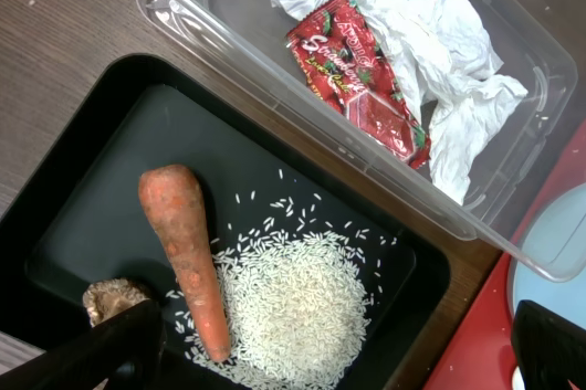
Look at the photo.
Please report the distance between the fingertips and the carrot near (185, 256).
17.5 cm
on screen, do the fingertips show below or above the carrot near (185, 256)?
below
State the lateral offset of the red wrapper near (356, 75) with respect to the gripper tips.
right by 1.2 cm
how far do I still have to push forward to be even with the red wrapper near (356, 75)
19.9 cm
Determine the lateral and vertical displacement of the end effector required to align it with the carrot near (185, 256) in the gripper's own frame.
left by 10.3 cm; down by 7.1 cm
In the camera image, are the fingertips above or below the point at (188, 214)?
below
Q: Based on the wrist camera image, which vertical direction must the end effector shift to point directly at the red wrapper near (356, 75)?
up
